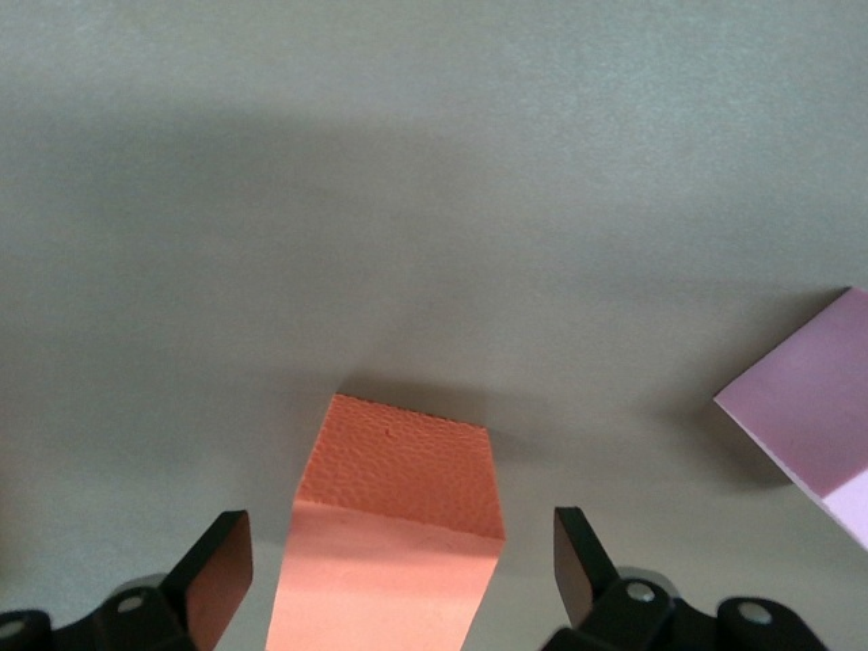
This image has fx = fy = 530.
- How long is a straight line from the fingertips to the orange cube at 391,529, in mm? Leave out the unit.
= 20
